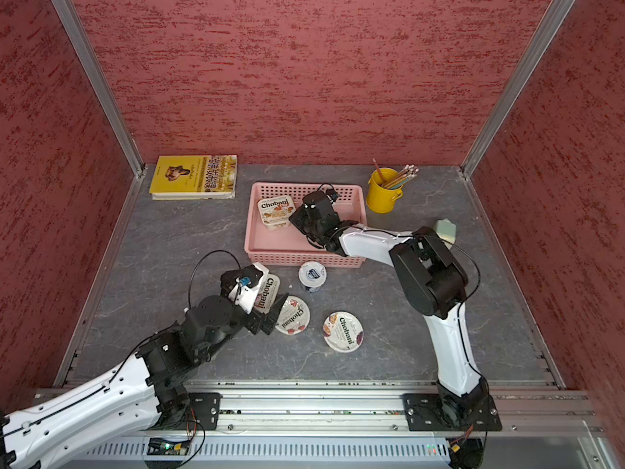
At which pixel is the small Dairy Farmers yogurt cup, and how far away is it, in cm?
(312, 274), 90.4 cm
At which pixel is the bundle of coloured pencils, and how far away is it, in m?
(408, 172), 0.992 m
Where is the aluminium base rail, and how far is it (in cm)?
(232, 411), 76.7 cm
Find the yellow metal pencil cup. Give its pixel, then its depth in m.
(381, 199), 1.061 m
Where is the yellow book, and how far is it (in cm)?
(173, 177), 115.0 cm
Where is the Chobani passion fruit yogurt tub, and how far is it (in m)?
(343, 331), 0.816 m
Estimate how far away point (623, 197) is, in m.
0.696
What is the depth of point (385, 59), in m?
0.955
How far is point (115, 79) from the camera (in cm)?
100.1
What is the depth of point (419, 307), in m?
0.589
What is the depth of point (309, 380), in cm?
80.7
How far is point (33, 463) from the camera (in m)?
0.454
